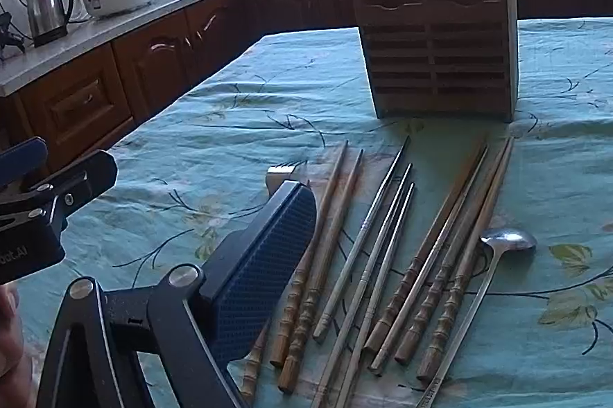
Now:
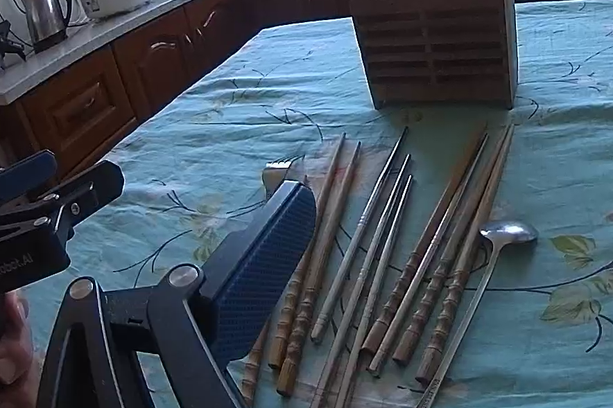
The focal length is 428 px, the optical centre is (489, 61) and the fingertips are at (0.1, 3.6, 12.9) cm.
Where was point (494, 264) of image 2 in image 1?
[494, 269]
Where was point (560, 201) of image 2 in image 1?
[558, 211]
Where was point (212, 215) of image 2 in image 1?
[214, 215]
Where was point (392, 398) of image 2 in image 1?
[393, 396]
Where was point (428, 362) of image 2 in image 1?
[429, 362]
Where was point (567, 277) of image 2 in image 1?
[564, 283]
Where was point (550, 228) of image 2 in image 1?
[548, 237]
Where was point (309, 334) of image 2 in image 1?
[311, 333]
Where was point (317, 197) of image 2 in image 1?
[318, 201]
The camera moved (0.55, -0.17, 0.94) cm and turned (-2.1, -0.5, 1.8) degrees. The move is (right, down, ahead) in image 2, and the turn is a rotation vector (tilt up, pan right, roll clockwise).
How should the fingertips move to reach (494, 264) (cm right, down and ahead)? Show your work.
Match in image 1: (494, 269)
Lens distortion: too large to triangulate
Estimated depth ≈ 20.5 cm
Right of the camera ≈ 0.3 cm
Down from the camera ≈ 10.6 cm
From the fingertips = (right, down, depth) - fingertips = (0.3, 10.6, 20.5) - (0.1, 3.6, 12.9) = (0.2, 7.0, 7.6) cm
Between the fingers? no
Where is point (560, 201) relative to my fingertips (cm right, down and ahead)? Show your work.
Match in image 1: (558, 211)
Lens distortion: small
Without the rotation = (558, 211) rotated by (2.1, 0.5, -1.8) degrees = (565, 192)
Shift in y = 192 - 201 = -9 px, too small to triangulate
Estimated depth ≈ 25.3 cm
Right of the camera ≈ 4.4 cm
Down from the camera ≈ 8.7 cm
From the fingertips = (right, down, depth) - fingertips = (4.4, 8.7, 25.3) - (0.1, 3.6, 12.9) = (4.3, 5.1, 12.4) cm
Between the fingers? no
